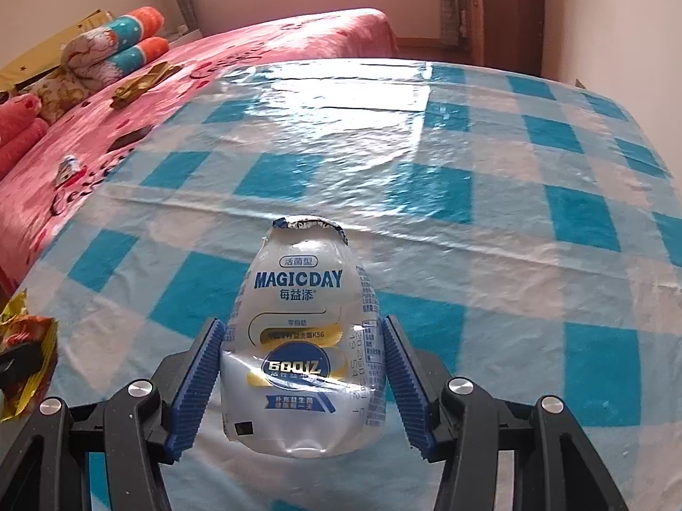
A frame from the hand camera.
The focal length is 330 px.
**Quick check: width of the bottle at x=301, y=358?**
Roughly 5.5cm.

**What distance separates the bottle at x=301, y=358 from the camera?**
Roughly 10.2cm.

